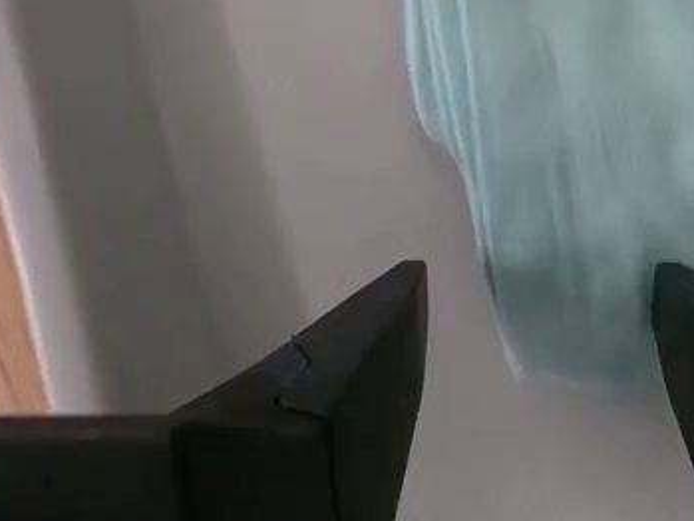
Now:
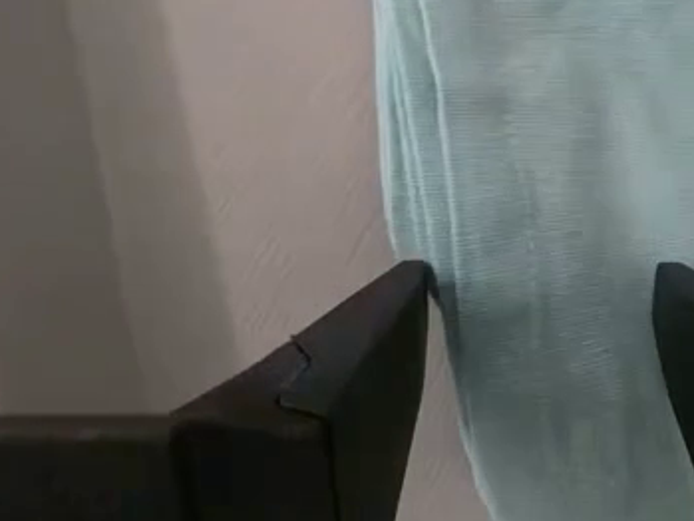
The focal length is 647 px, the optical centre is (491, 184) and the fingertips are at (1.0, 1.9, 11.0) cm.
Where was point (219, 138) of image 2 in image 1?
[262, 51]
